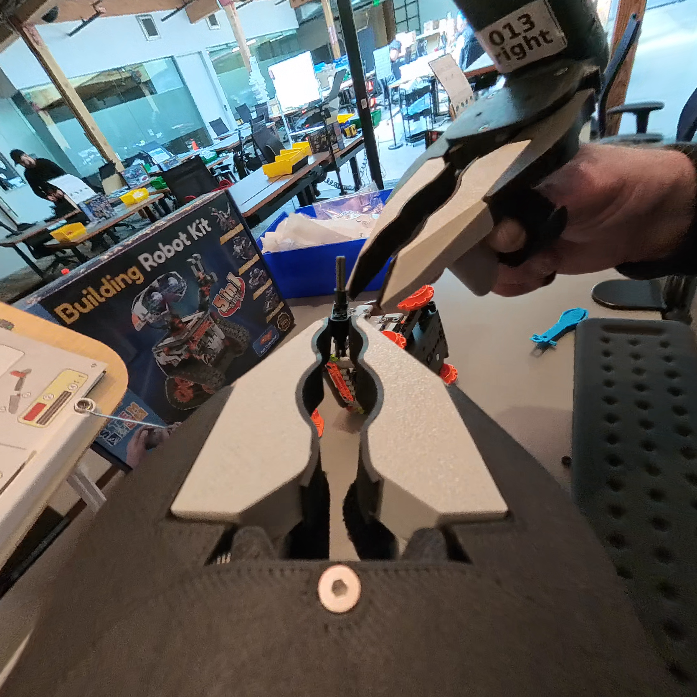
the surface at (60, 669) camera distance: 1.7in
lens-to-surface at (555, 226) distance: 7.2in
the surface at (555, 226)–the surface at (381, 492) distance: 7.1in
